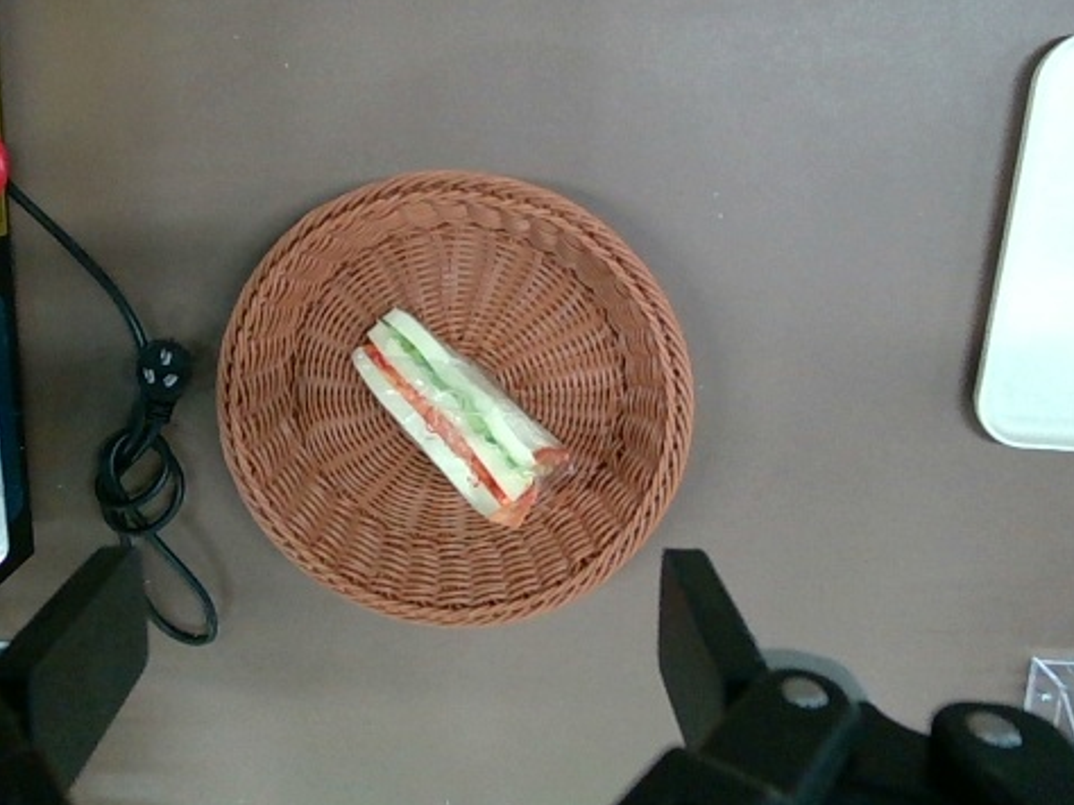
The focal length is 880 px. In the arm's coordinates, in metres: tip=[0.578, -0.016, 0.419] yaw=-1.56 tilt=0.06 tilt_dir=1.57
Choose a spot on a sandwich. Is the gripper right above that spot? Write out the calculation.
Sandwich: at (458, 416)
Going straight down, the gripper lands at: (487, 258)
Gap right in the image ~ -0.014 m
Gap up in the image ~ -0.079 m
Image right, in the arm's axes = (cos(yaw), sin(yaw)) = (cos(-1.56), sin(-1.56)) = (0.011, -1.000)
Image up, in the arm's axes = (-sin(yaw), cos(yaw)) = (1.000, 0.011)
Move = gap right * image right + gap up * image up = -0.014 * (0.011, -1.000) + (-0.079) * (1.000, 0.011) = (-0.079, 0.013) m
Target = tip + move = (0.578, -0.016) + (-0.079, 0.013) = (0.499, -0.003) m
Length of the move = sqrt((-0.079)**2 + 0.013**2) = 0.080 m
Lined up (within 0.02 m)? 0.080 >= 0.02, so no
